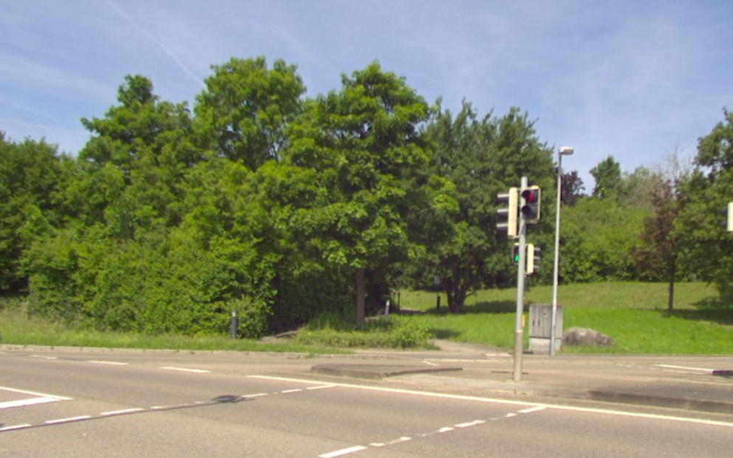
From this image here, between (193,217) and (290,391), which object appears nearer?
(290,391)

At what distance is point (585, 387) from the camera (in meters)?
11.9

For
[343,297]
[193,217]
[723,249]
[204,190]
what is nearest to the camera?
[204,190]

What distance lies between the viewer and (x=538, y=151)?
141ft

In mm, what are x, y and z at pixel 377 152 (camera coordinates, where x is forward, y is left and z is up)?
(26053, -417, 2593)

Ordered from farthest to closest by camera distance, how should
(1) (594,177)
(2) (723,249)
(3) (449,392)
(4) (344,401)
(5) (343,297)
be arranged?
1. (1) (594,177)
2. (5) (343,297)
3. (2) (723,249)
4. (3) (449,392)
5. (4) (344,401)

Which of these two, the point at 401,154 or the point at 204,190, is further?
the point at 204,190

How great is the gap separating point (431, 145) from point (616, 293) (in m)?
28.5

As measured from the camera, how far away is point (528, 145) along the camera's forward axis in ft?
139

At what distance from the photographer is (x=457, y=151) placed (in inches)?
1698

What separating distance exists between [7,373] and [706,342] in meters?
24.0

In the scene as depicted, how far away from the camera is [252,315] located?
28.6 meters

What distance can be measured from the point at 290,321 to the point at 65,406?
25.6 meters

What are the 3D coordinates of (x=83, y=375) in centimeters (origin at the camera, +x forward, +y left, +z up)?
(1451, 556, -283)

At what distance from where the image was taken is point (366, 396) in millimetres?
10935

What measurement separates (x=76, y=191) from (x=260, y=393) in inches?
1146

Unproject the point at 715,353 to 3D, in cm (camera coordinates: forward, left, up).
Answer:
(2458, -1214, -420)

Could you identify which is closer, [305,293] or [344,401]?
[344,401]

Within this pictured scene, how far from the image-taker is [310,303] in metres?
38.2

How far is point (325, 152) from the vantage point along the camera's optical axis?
25.7m

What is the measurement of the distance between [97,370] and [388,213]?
37.6 ft

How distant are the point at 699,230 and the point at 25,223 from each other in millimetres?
34489

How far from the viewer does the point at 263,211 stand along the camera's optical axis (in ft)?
91.5
